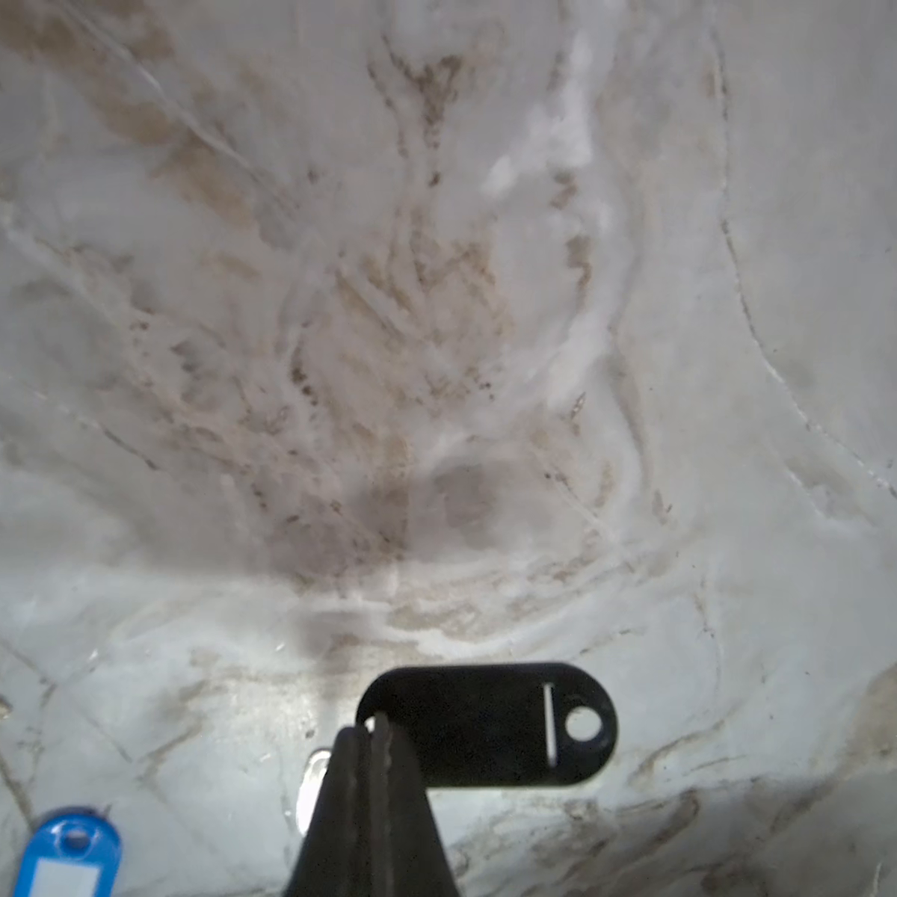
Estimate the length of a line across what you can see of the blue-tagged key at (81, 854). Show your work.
Real size ≈ 2.2 cm
Endpoints: (23, 854), (120, 854)
Size in the image = 120 − 23 = 97 px
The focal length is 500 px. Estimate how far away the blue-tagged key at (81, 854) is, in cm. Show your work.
Distance = focal length × real size / size in the image = 500 × 2.2 / 97 = 11.3 cm
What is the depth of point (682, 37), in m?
0.107
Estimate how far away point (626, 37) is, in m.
0.105
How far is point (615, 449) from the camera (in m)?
0.125
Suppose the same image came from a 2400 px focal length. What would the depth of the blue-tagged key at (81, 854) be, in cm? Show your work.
Distance = focal length × real size / size in the image = 2400 × 2.2 / 97 = 54.4 cm
